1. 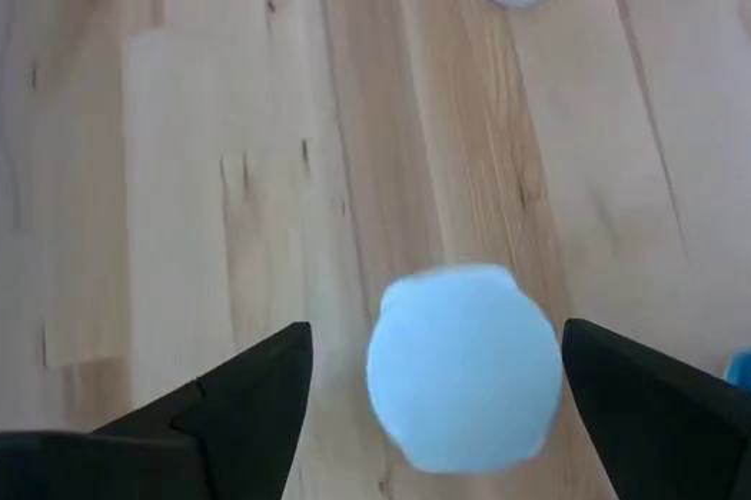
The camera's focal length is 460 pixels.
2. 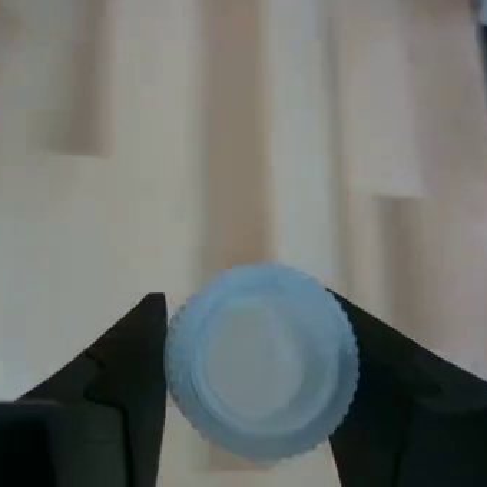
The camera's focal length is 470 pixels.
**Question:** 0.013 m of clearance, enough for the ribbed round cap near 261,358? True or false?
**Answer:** false

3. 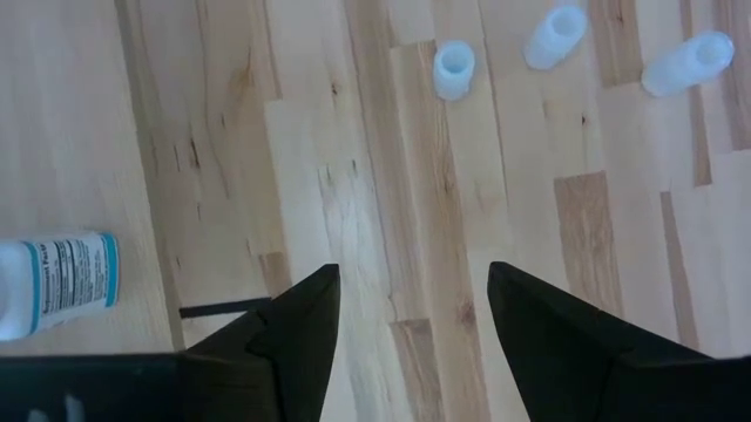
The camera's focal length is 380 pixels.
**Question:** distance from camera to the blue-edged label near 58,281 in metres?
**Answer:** ~0.200 m

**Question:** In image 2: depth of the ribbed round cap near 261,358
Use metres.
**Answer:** ~0.074 m

